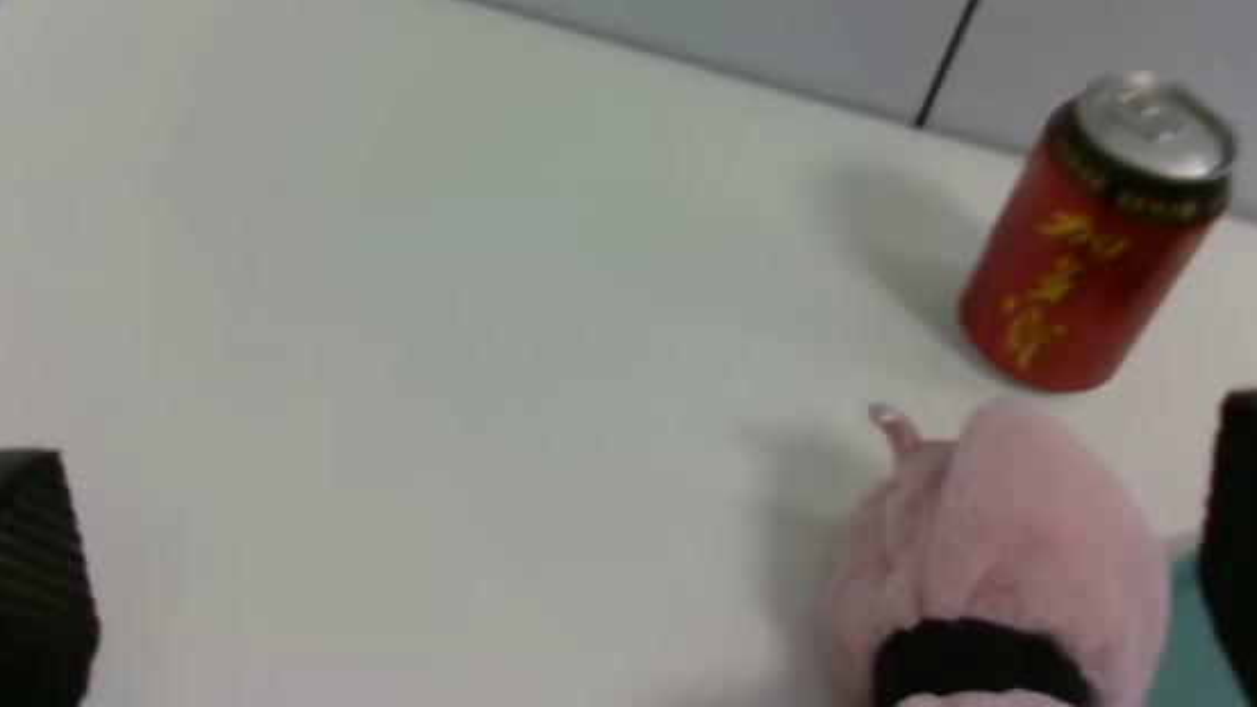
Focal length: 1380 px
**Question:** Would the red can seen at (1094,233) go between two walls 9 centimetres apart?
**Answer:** Yes.

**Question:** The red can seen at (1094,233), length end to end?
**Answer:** Approximately 12.2 centimetres.

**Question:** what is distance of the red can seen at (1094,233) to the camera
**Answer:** Approximately 47.1 centimetres.

